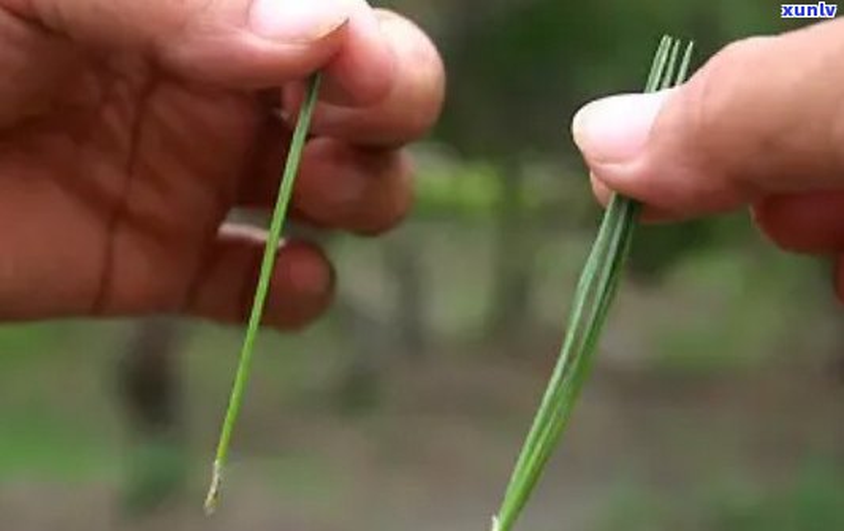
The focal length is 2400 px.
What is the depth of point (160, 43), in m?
0.418
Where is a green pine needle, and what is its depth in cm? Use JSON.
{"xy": [262, 290], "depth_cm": 36.0}
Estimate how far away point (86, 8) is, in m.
0.417
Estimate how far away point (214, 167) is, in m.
0.496
